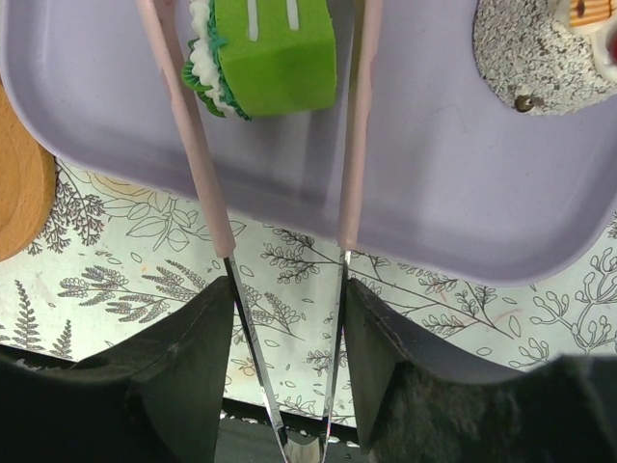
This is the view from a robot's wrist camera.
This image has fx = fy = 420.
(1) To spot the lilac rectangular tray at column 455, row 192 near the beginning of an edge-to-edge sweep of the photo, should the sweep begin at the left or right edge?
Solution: right
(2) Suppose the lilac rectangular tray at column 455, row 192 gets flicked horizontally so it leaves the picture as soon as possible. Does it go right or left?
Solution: right
